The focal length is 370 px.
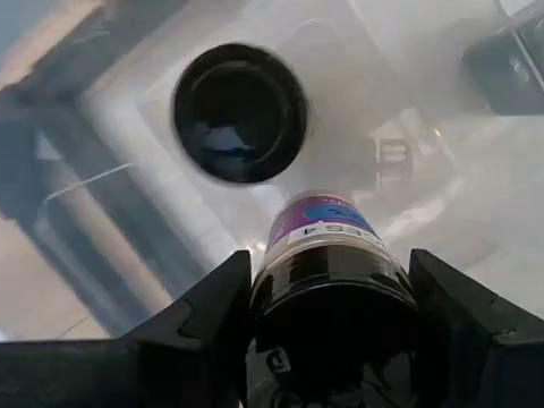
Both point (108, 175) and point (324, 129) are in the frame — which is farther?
point (108, 175)

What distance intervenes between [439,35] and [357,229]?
0.506 feet

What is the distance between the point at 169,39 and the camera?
226mm

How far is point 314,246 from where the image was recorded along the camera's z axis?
0.10 meters

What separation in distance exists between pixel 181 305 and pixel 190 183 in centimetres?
17.9

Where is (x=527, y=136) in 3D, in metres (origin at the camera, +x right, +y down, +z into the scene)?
(0.149, -0.039, 0.204)

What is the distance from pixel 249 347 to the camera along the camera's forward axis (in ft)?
0.25

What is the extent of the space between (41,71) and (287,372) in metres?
0.25

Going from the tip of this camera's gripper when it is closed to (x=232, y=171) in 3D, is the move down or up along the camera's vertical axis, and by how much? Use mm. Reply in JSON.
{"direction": "up", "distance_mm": 31}

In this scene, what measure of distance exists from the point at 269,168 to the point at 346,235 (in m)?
0.04

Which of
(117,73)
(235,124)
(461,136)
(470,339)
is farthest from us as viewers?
(117,73)

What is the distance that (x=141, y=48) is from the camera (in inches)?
9.06

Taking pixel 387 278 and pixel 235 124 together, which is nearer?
pixel 387 278

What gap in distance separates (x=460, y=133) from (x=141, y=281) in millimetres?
232

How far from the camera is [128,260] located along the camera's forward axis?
0.859ft

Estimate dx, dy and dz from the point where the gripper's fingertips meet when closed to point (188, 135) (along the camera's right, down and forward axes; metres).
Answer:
(-0.044, -0.043, 0.016)

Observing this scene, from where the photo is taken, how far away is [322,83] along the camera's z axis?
0.22m

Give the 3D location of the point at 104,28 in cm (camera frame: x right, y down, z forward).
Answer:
(-10.2, -10.7, 22.9)

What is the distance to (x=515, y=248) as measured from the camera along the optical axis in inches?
8.62

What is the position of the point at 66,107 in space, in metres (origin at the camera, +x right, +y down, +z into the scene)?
(-0.134, -0.063, 0.246)

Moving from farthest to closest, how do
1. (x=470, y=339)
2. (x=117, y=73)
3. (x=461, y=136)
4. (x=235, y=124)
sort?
(x=117, y=73) > (x=461, y=136) > (x=235, y=124) > (x=470, y=339)

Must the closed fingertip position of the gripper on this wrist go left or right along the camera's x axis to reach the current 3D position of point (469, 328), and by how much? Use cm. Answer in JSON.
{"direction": "right", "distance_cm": 1.9}

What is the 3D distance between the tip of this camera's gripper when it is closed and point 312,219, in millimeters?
18

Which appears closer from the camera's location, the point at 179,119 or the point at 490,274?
the point at 179,119

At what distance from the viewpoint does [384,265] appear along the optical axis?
0.09 m

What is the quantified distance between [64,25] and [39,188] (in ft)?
0.35

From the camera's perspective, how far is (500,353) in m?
0.06
